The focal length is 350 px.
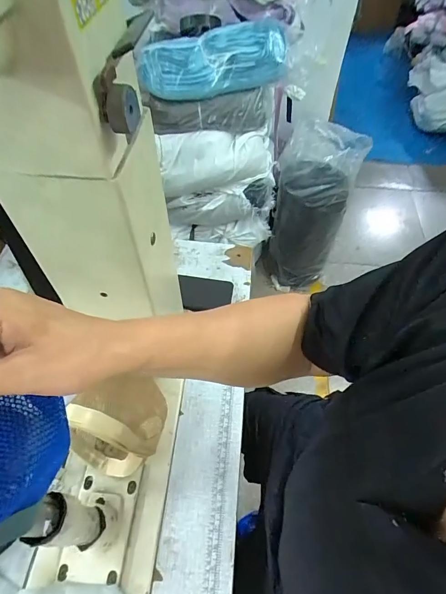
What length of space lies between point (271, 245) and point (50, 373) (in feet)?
4.57

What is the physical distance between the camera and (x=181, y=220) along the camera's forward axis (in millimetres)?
1421

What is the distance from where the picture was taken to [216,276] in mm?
846

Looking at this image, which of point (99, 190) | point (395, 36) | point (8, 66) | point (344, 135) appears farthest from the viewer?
point (395, 36)

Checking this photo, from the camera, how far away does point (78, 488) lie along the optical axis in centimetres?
58.0

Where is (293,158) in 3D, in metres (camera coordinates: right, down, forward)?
(0.244, -0.482, 1.229)

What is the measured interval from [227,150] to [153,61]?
0.32 metres

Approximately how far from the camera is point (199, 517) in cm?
56.3

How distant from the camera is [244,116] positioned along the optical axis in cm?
110.0

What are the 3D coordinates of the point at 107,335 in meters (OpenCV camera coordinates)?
(-0.081, 0.027, 0.248)

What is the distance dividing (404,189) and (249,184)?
4.249 ft

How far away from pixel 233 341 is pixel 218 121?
102.4cm

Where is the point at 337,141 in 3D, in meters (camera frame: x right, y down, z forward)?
(0.372, -0.507, 1.152)

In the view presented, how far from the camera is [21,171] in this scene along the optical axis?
339 mm

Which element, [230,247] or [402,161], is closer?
[230,247]

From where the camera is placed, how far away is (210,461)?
61.2 centimetres

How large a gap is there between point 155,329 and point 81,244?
0.679ft

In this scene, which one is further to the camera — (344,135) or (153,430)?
(344,135)

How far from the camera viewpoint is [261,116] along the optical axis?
3.660 feet

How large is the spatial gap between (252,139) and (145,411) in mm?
964

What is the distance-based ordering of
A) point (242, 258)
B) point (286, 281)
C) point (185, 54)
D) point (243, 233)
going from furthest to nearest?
point (286, 281)
point (243, 233)
point (185, 54)
point (242, 258)

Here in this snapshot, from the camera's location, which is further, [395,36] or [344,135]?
[395,36]

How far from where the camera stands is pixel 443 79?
2.03 meters
